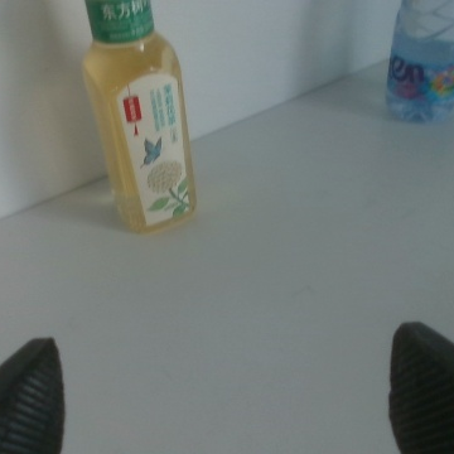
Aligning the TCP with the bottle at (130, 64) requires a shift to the left.
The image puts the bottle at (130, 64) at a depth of 37 centimetres.
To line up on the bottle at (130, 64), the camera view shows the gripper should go up.
